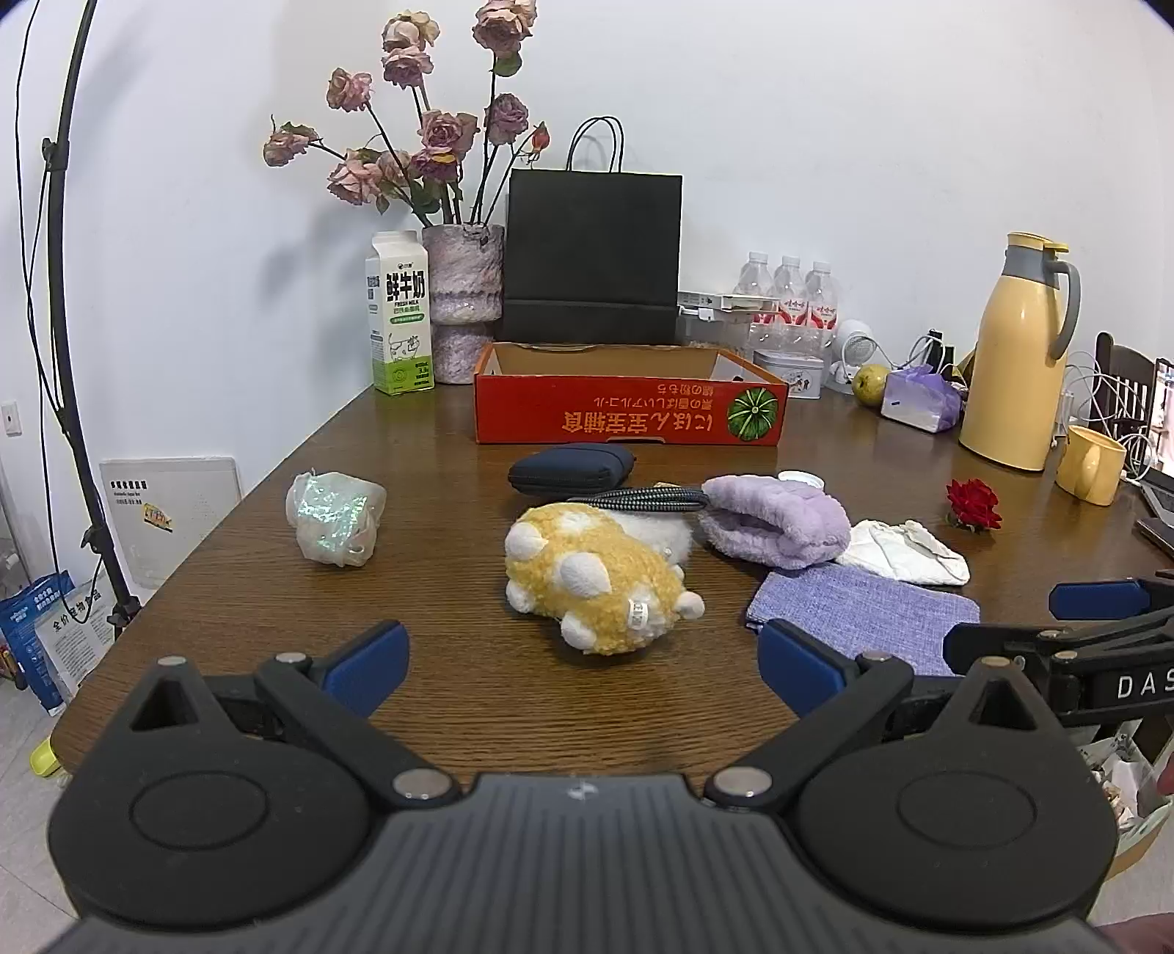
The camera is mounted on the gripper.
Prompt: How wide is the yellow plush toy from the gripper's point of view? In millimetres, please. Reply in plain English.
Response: The width across the yellow plush toy works out to 56mm.

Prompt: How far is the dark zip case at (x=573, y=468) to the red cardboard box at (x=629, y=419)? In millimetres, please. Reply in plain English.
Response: From the dark zip case to the red cardboard box it is 199mm.

